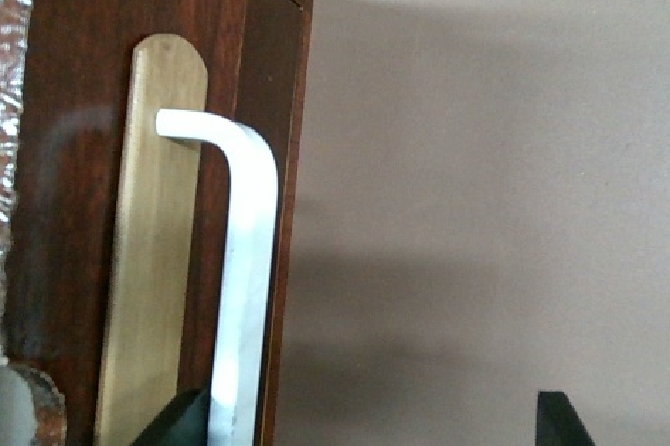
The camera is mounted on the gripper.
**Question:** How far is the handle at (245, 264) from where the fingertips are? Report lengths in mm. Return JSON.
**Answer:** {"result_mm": 66}

